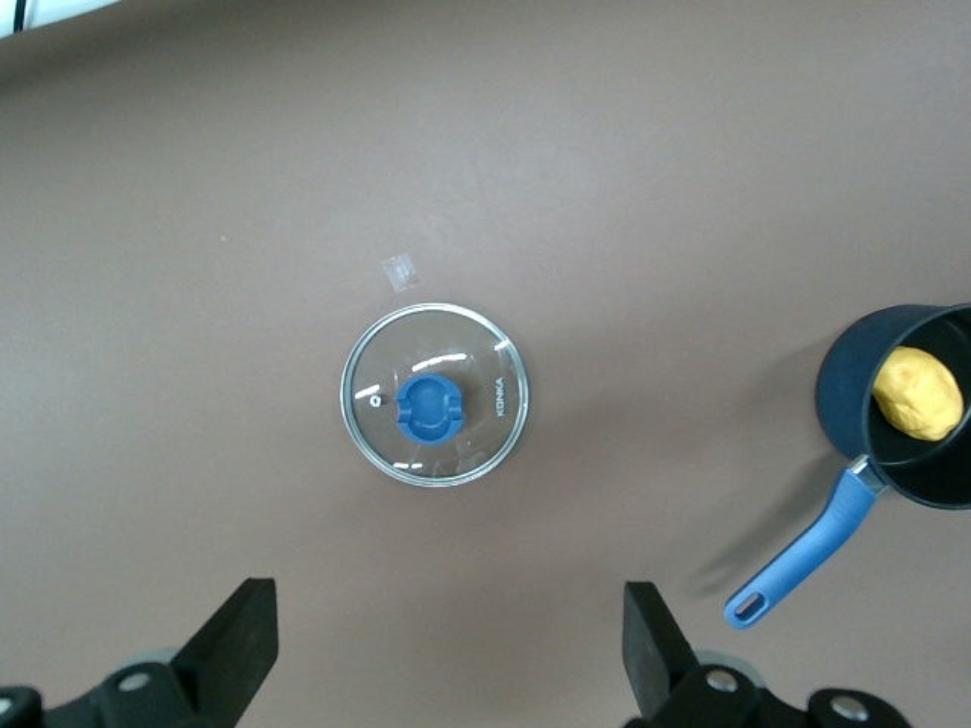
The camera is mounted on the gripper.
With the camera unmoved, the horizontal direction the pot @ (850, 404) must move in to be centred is left.
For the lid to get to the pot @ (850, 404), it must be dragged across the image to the right.
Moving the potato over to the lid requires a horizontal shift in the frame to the left.
